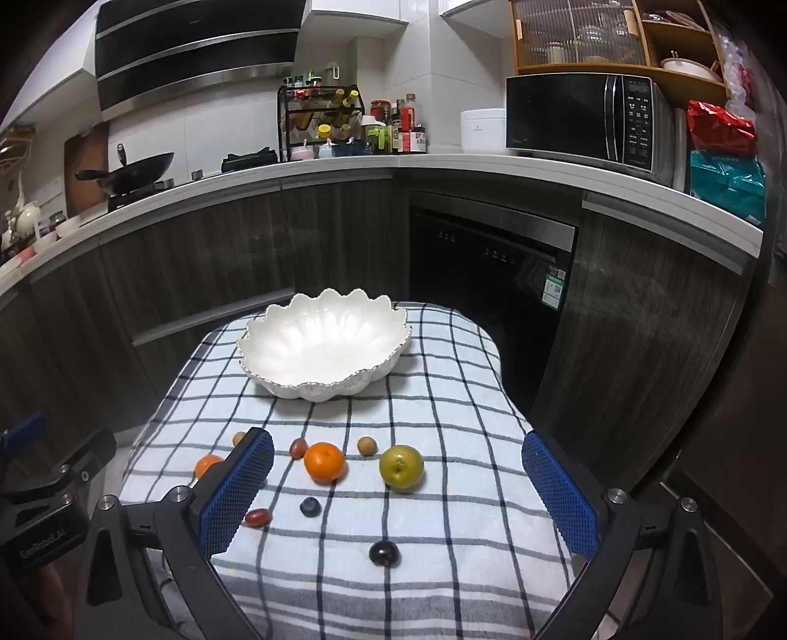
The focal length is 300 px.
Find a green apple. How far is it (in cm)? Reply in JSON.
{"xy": [401, 468], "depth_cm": 29.1}
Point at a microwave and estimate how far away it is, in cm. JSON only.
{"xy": [586, 118], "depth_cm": 46.3}
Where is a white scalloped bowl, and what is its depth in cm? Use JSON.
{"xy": [325, 345], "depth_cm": 54.8}
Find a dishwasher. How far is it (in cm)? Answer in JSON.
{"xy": [492, 256], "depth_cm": 68.6}
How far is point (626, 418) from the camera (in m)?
0.447
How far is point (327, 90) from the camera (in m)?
0.877
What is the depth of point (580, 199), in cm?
43.0
